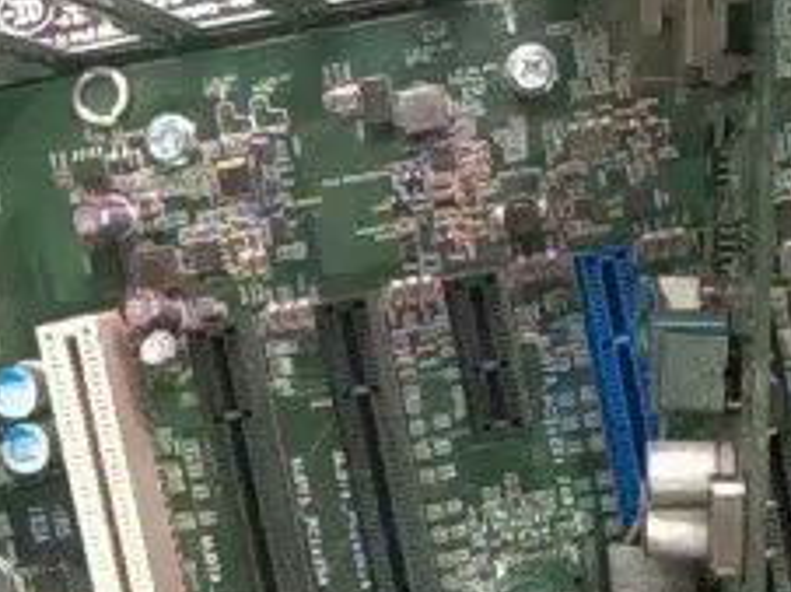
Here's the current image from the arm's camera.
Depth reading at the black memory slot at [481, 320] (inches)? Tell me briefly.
Close to 8.8 inches.

